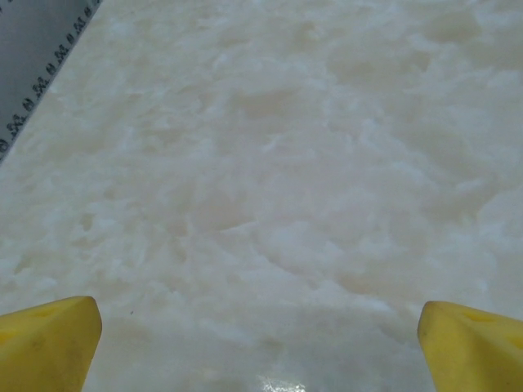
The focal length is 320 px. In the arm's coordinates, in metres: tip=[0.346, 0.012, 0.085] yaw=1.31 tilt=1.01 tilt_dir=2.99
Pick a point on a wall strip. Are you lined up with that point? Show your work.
Wall strip: at (37, 49)
Going straight down, the gripper lands at: (283, 346)
Offset right in the image ~ -0.264 m
Offset up in the image ~ 0.308 m
Image right, in the arm's axes = (cos(yaw), sin(yaw)) = (cos(1.31), sin(1.31)) = (0.258, 0.966)
Image up, in the arm's axes = (-sin(yaw), cos(yaw)) = (-0.966, 0.258)
Move = offset right * image right + offset up * image up = -0.264 * (0.258, 0.966) + 0.308 * (-0.966, 0.258) = (-0.366, -0.176) m
New position = tip + move = (0.346, 0.012) + (-0.366, -0.176) = (-0.020, -0.164) m
Distance to move = sqrt((-0.366)**2 + (-0.176)**2) = 0.406 m
Lined up (within 0.02 m)? 0.406 >= 0.02, so no
